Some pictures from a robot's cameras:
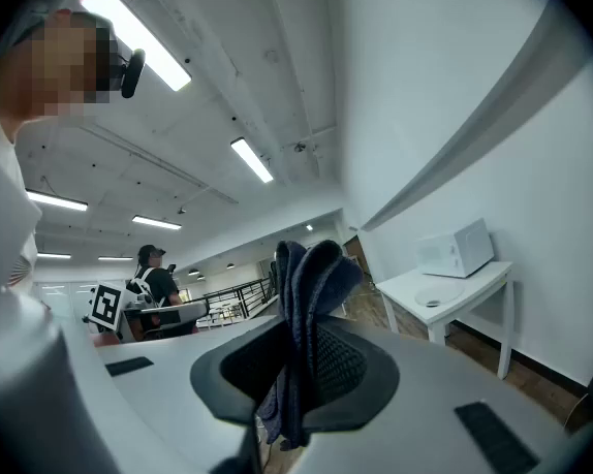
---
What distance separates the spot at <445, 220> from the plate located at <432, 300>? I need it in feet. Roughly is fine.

3 ft

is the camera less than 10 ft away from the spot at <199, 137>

yes

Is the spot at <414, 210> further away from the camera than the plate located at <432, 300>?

yes

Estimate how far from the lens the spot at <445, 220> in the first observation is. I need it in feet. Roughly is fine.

3 ft

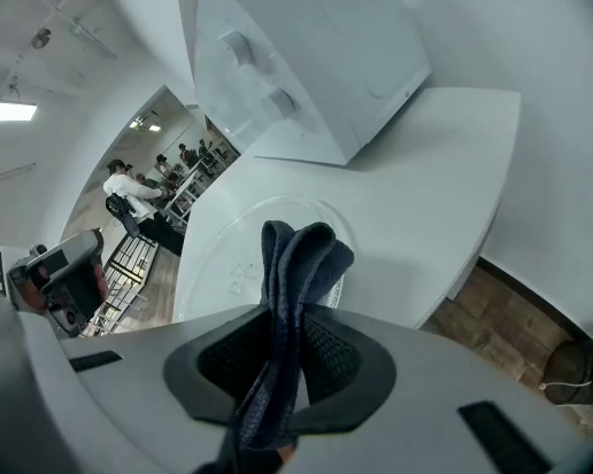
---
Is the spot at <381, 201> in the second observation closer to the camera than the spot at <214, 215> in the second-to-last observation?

yes

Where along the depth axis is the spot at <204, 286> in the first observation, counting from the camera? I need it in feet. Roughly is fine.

20 ft

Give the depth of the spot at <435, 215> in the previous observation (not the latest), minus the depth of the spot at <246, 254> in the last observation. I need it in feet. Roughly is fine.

3 ft

